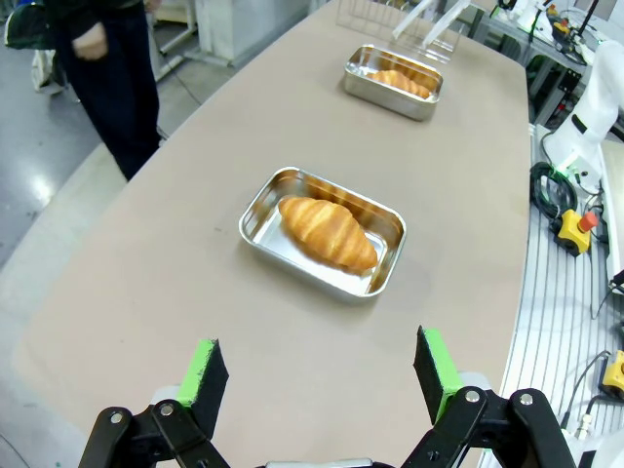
the croissant @ x=322, y=224 length: 14.3cm
the croissant @ x=322, y=224 real width: 7.1cm
the croissant @ x=322, y=224 observed depth: 43.6cm
